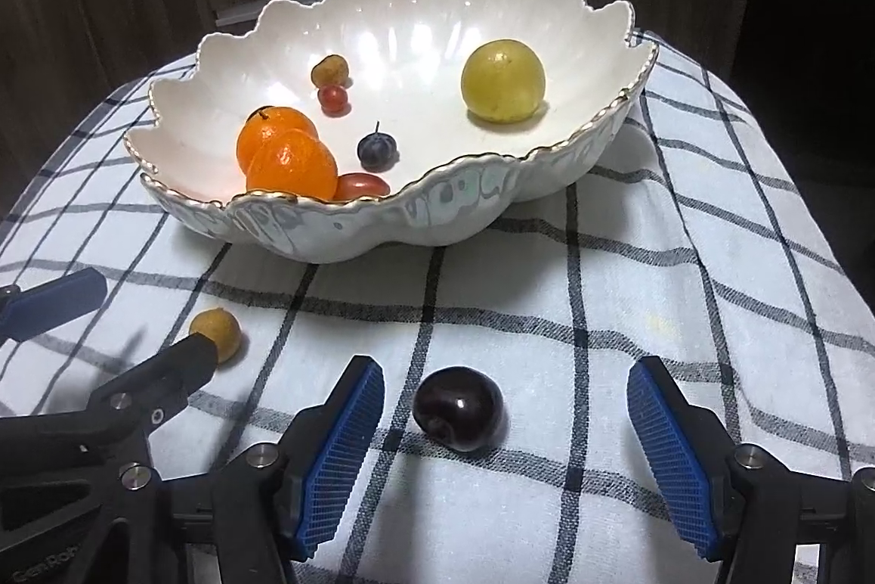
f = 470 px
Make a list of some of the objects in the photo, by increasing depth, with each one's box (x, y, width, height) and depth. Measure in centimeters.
1. dark cherry: [413, 366, 90, 87], 13.1 cm
2. orange tangerine: [246, 129, 93, 72], 18.1 cm
3. orange tangerine: [236, 106, 82, 68], 21.1 cm
4. blueberry: [357, 122, 40, 50], 23.1 cm
5. green grape: [461, 39, 85, 84], 23.9 cm
6. small yellow-brown fruit: [311, 54, 38, 35], 29.1 cm

